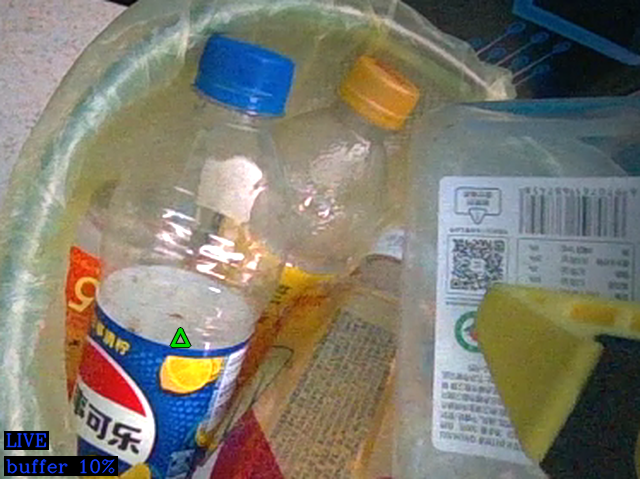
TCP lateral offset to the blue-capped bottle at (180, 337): Left: 4.2 centimetres.
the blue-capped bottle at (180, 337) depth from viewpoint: 21.9 centimetres.
